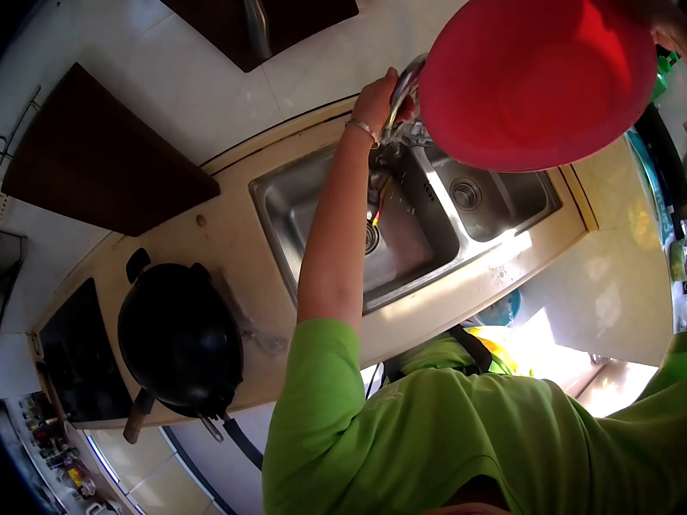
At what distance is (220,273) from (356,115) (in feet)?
1.383

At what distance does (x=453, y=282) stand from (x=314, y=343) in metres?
0.370

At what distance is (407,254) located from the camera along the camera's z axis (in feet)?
2.376

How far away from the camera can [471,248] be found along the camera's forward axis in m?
0.541

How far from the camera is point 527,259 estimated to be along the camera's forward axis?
0.507 metres

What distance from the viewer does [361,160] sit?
0.314 metres

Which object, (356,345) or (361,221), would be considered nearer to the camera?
(356,345)

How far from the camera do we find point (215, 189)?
535 millimetres

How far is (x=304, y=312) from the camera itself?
10.80 inches

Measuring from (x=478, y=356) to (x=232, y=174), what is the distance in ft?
2.020

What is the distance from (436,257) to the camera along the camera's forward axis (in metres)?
0.712

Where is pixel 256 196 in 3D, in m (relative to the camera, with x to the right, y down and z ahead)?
(-0.200, -0.139, 0.573)

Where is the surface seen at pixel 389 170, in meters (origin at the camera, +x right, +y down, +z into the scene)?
(0.130, -0.250, 0.725)

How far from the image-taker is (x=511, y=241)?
1.697ft

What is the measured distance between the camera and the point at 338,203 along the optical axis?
0.988 ft

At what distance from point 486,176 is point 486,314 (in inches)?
23.71

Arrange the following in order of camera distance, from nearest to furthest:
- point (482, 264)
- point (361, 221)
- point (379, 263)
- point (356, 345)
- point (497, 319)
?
point (356, 345), point (361, 221), point (482, 264), point (379, 263), point (497, 319)

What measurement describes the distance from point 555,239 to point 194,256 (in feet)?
2.880

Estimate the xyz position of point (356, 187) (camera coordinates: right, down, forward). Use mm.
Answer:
(15, -85, 314)

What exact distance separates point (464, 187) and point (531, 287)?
1.905 feet

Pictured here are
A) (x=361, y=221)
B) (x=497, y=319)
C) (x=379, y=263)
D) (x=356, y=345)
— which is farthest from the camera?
(x=497, y=319)

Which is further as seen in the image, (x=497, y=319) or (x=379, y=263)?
(x=497, y=319)

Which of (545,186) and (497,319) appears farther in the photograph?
(497,319)
